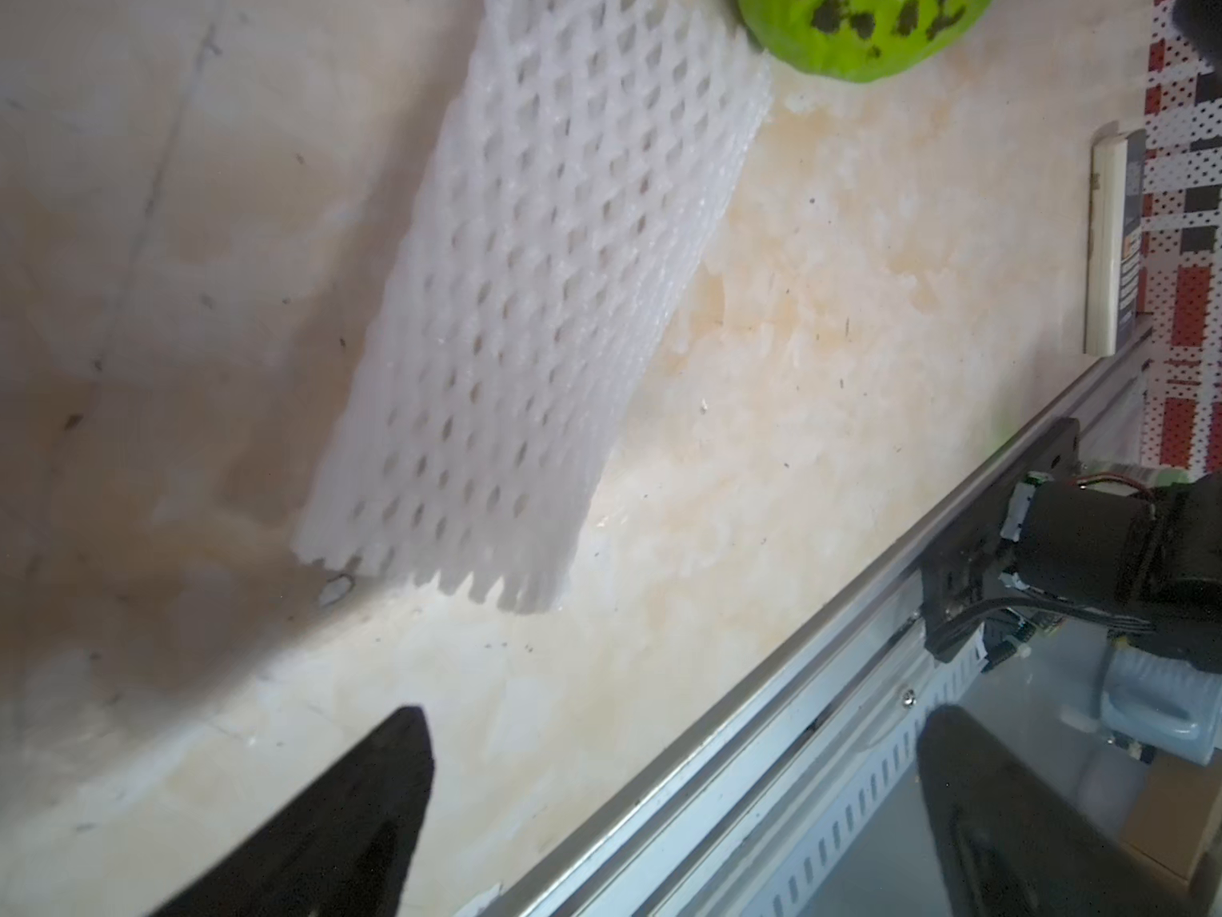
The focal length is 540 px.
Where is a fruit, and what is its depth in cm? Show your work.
Pixel: (849, 18)
Edge pixels: (744, 19), (975, 19)
Size in pixels = 975 - 744 = 231 px
Real size ≈ 5.8 cm
Distance = focal length · real size / size in pixels = 540 · 5.8 / 231 = 13.6 cm
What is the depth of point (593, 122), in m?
0.136
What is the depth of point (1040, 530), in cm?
30.2
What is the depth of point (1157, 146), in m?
0.455
